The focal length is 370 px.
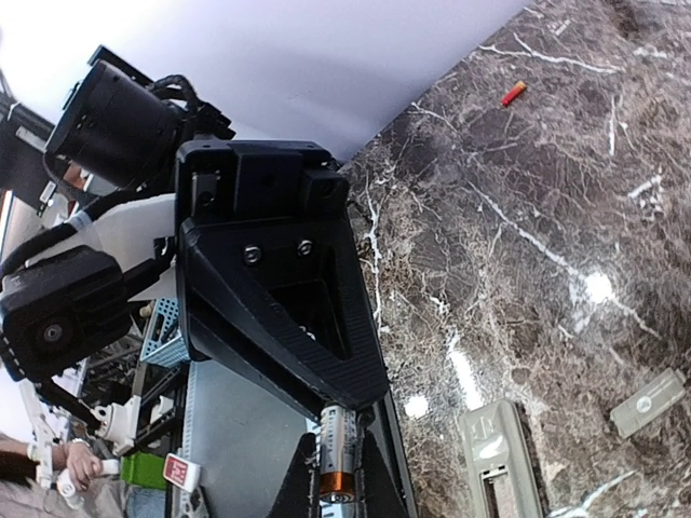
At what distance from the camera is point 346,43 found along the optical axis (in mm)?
563

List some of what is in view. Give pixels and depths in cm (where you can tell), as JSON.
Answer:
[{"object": "cover", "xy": [648, 403]}, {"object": "small red cylinder", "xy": [514, 93], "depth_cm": 41.6}]

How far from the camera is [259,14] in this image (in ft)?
1.683

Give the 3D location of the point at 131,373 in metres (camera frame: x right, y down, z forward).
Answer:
(-1.910, 1.067, 2.989)

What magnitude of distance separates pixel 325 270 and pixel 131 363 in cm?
351.2

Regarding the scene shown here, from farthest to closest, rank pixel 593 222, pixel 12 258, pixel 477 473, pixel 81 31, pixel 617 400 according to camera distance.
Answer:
pixel 81 31, pixel 593 222, pixel 477 473, pixel 617 400, pixel 12 258

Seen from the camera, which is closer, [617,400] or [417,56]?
[617,400]

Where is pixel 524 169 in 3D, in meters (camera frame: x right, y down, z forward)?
(0.207, -0.099, 0.361)

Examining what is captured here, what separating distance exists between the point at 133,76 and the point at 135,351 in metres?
3.192

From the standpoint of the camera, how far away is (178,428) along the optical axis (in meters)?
0.673

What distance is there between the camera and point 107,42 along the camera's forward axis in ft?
1.613

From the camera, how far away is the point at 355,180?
0.614 m

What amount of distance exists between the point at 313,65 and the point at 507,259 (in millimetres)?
470

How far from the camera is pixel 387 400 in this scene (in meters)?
0.359

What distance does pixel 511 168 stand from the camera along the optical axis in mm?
376

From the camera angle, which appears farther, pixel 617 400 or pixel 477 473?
pixel 477 473

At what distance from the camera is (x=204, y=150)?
12.4cm

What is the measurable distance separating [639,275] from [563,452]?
149 millimetres
